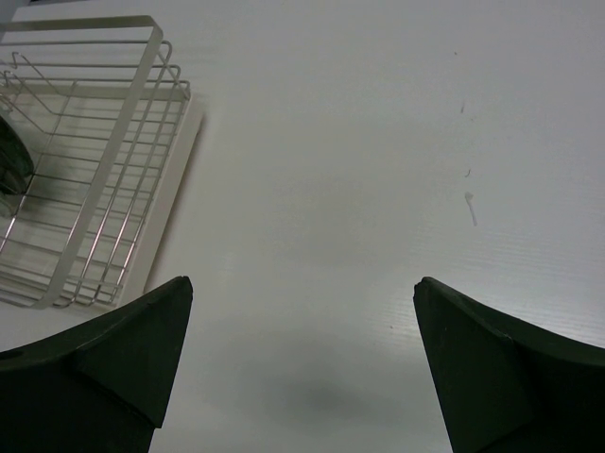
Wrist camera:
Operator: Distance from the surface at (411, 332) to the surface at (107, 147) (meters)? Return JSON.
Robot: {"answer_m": 0.330}
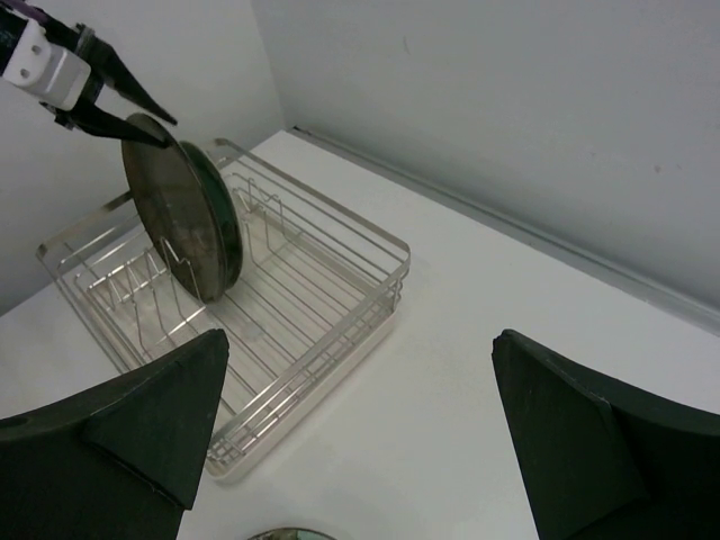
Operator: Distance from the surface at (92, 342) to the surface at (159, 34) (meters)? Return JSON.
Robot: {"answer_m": 0.539}
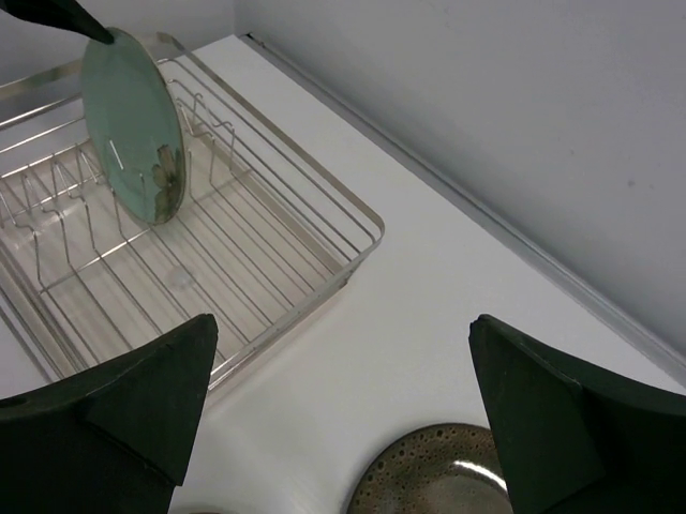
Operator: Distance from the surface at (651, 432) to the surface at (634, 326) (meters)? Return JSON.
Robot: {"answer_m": 0.620}
